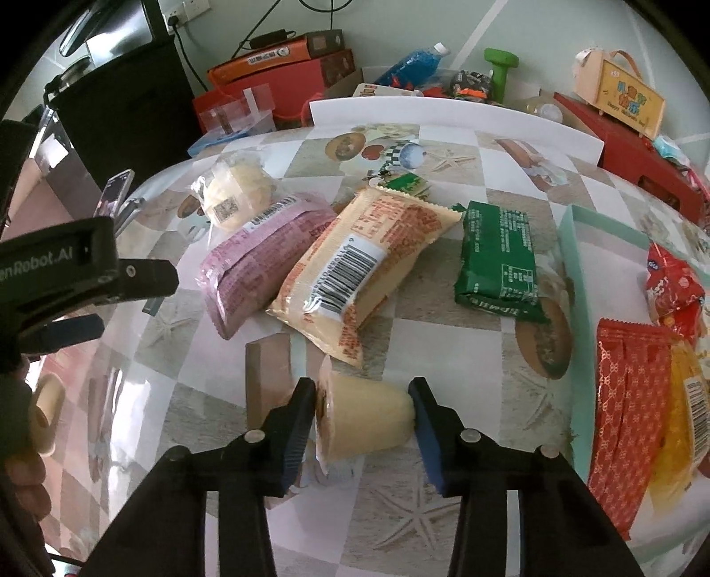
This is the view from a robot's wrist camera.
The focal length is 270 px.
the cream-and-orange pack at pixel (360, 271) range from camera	11.7 cm
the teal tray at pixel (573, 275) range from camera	12.8 cm
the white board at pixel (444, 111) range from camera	25.1 cm
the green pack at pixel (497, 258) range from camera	13.2 cm
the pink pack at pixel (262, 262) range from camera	14.1 cm
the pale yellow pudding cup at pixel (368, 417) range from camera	9.9 cm
